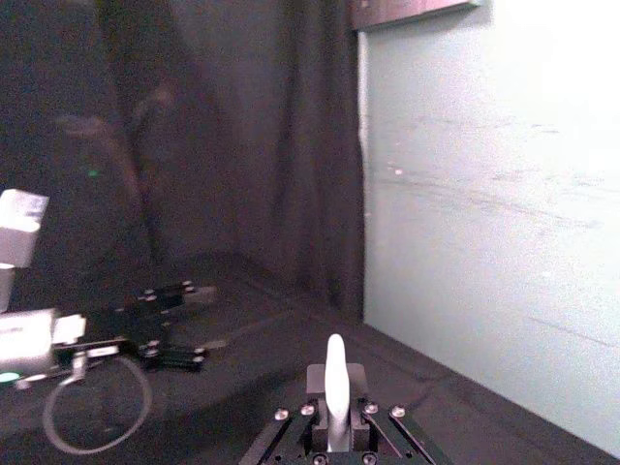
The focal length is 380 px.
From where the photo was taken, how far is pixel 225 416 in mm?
423

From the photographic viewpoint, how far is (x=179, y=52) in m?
0.737

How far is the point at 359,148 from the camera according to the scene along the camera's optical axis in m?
0.888

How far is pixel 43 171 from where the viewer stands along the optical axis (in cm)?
68.7

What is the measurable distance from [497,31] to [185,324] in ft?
2.306

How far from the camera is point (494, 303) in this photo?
742 mm

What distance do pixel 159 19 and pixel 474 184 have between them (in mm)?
666

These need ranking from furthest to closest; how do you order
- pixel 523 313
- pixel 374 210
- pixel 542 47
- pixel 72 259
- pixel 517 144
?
pixel 374 210, pixel 72 259, pixel 523 313, pixel 517 144, pixel 542 47

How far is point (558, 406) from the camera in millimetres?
689

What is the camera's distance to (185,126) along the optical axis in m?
0.785

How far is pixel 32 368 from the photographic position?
1.099ft

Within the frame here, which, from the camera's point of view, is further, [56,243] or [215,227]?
[215,227]

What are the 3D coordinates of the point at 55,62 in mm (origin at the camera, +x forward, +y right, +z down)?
(647, -434, -292)

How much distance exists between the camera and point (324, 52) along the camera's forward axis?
82.5 centimetres

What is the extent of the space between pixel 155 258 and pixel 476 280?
682 mm

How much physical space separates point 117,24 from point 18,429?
642mm

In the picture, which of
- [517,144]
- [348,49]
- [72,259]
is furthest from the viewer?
[348,49]

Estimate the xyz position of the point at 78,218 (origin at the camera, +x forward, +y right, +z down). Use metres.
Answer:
(0.742, -0.451, -0.029)

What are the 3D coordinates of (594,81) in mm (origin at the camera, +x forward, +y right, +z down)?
(548, 413, -220)

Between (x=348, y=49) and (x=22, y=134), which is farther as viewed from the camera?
(x=348, y=49)

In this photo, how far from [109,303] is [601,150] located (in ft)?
2.771

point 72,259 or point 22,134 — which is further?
point 72,259

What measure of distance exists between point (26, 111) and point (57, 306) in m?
0.346
